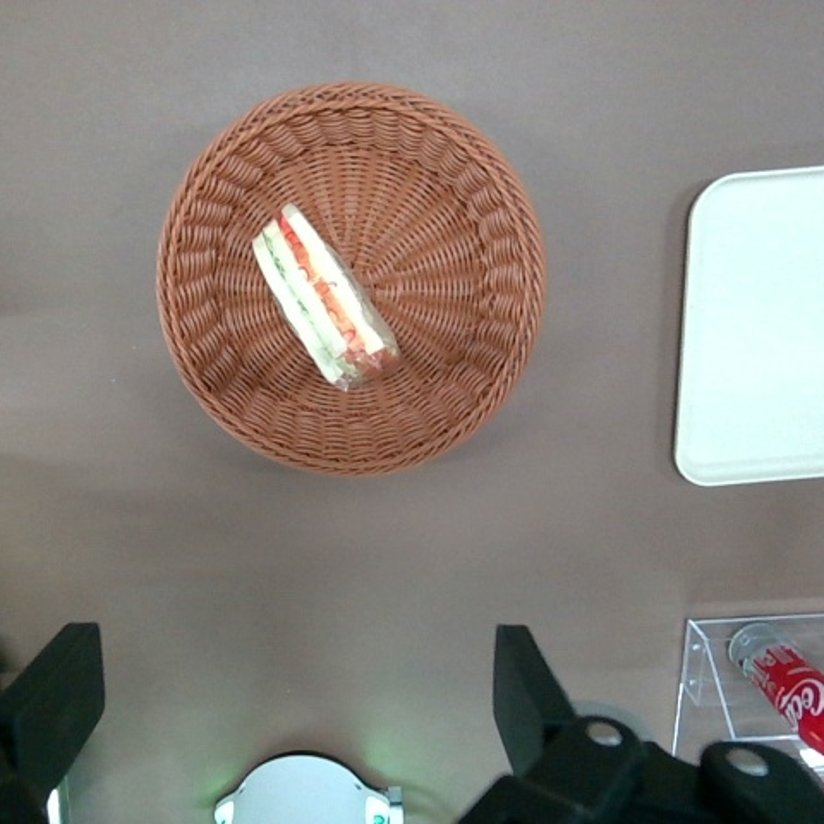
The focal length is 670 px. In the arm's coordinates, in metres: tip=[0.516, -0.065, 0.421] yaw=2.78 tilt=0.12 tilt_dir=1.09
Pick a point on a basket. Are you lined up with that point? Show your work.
Basket: pixel (404, 187)
Going straight down, the gripper lands at: (338, 376)
Offset right in the picture ~ 0.050 m
Offset up in the picture ~ 0.125 m
Picture right, in the arm's axes = (cos(yaw), sin(yaw)) = (cos(2.78), sin(2.78)) = (-0.935, 0.354)
Picture up, in the arm's axes = (-sin(yaw), cos(yaw)) = (-0.354, -0.935)
Move = offset right * picture right + offset up * picture up = 0.050 * (-0.935, 0.354) + 0.125 * (-0.354, -0.935) = (-0.091, -0.099) m
Goal = tip + move = (0.516, -0.065) + (-0.091, -0.099) = (0.425, -0.164) m
Length of the move = sqrt((-0.091)**2 + (-0.099)**2) = 0.134 m
Lined up (within 0.02 m)? 0.134 >= 0.02, so no
